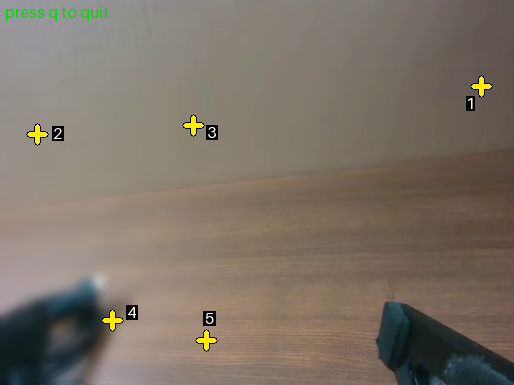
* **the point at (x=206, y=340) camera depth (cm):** 32.5
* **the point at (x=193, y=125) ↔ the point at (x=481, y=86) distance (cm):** 45.0
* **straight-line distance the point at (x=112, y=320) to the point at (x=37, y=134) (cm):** 45.9
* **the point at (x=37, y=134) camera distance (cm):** 63.6
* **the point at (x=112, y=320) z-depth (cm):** 36.7
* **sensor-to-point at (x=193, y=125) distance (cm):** 60.7
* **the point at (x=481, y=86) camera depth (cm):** 54.9
